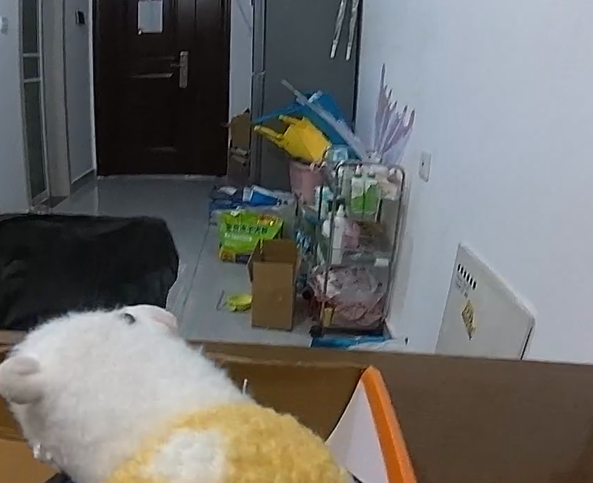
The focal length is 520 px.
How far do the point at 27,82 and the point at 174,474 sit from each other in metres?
3.547

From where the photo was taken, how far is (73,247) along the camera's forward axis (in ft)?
3.434

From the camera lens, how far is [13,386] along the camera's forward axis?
0.110m

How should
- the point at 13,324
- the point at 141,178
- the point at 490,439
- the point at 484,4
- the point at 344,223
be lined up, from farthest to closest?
the point at 141,178 → the point at 344,223 → the point at 484,4 → the point at 13,324 → the point at 490,439

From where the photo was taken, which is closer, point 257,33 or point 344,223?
point 344,223

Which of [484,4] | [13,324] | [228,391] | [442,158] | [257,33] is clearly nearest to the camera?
[228,391]

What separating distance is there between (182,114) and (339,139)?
2.398 m

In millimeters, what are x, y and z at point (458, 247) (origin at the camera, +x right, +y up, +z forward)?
(418, -1, 1297)

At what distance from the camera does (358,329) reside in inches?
76.92

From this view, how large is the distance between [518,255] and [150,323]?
1.006 meters

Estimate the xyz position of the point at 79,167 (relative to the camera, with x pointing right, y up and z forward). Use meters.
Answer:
(-1.738, 0.667, 3.999)

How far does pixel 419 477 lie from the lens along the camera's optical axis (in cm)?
27.6

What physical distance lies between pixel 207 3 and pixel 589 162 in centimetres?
389.2

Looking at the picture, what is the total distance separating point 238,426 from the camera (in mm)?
100

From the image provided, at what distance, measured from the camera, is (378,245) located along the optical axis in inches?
73.45

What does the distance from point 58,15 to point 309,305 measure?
2836mm

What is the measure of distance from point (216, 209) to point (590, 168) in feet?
7.399

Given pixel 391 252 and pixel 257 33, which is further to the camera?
pixel 257 33

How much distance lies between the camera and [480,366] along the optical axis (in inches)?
15.96

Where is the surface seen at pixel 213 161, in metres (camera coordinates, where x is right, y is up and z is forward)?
(-0.694, 0.700, 4.437)

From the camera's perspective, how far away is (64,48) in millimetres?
3406

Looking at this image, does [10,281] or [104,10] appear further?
[104,10]

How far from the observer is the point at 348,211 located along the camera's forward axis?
1760mm
